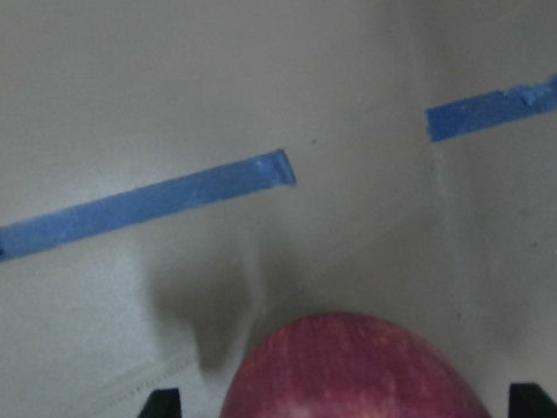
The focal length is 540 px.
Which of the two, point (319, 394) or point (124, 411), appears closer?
point (319, 394)

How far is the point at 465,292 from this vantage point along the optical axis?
0.534 ft

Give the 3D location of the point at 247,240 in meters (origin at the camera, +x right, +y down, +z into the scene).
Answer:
(-0.009, 0.009, 0.161)

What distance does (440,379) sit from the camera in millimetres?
129

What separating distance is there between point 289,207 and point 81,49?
7.4cm

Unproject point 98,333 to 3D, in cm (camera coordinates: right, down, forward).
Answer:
(-5.4, 3.8, 16.5)

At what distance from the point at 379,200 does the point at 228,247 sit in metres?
0.047

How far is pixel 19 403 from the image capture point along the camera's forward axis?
0.169m

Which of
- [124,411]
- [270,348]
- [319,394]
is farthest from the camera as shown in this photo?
[124,411]

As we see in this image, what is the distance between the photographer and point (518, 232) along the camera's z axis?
0.160m

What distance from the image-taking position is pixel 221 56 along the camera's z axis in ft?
0.505

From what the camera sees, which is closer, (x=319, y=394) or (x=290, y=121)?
(x=319, y=394)

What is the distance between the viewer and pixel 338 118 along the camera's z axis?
156 mm

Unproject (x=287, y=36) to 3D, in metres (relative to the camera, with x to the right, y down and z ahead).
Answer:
(0.002, -0.049, 0.153)

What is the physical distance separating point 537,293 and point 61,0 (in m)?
0.164

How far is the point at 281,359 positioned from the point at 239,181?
5.3 centimetres

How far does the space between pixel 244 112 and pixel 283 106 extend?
1.2 centimetres

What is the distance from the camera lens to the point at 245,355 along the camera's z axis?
166 millimetres

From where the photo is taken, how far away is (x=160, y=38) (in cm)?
15.4

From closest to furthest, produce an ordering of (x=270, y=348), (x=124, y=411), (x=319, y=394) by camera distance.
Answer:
(x=319, y=394)
(x=270, y=348)
(x=124, y=411)

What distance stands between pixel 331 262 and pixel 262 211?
26mm

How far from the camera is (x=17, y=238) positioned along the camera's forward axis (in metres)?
0.161
